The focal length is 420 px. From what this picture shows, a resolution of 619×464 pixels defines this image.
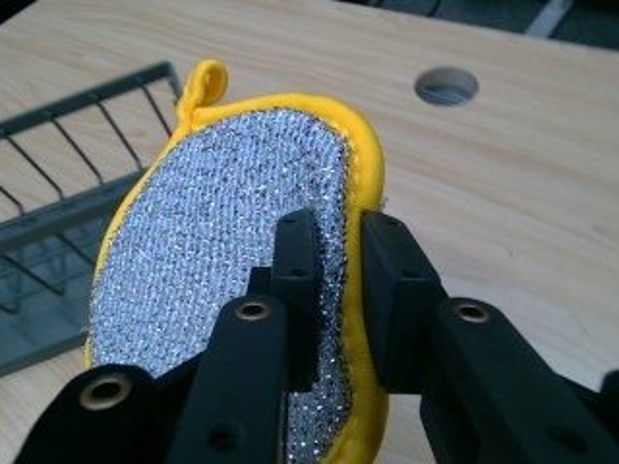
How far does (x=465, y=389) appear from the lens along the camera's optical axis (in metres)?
0.060

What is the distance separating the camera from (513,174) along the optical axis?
0.281 meters

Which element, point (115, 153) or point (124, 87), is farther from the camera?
point (115, 153)

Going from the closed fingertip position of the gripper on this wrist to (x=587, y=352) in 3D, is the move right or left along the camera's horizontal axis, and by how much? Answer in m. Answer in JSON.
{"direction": "right", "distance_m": 0.134}

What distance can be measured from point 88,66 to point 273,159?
1.354ft

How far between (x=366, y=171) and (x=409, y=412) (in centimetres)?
15.1

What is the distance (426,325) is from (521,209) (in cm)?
22.2

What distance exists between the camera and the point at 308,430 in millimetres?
87

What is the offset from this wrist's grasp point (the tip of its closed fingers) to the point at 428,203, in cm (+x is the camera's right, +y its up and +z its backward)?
(7.1, 2.5, -16.5)

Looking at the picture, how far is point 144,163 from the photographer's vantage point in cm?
34.1

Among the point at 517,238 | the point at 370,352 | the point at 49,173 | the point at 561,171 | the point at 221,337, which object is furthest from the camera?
the point at 49,173

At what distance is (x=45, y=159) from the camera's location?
14.32 inches

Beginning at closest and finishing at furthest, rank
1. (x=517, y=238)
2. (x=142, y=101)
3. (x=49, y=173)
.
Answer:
(x=517, y=238) < (x=49, y=173) < (x=142, y=101)

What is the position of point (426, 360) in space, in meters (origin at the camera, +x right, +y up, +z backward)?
(0.022, -0.024, -0.078)

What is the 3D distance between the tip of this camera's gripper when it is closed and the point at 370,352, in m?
0.030

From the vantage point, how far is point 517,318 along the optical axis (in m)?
0.229

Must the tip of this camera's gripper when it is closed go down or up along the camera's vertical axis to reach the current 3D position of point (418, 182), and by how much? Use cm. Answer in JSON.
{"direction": "up", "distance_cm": 4.0}

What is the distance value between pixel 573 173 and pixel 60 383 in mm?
346

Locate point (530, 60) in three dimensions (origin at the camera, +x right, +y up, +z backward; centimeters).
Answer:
(17.9, 13.8, -34.0)

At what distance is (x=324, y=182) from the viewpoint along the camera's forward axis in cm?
10.9

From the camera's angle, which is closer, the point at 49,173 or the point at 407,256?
the point at 407,256

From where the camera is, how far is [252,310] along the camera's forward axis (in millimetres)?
73

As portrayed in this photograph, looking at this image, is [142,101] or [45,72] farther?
[45,72]

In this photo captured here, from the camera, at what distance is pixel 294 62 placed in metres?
0.387

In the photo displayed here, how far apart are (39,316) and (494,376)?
0.924 ft

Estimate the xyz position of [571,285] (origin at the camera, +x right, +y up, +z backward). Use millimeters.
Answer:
(145, -30, -234)

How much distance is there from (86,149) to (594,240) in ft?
1.270
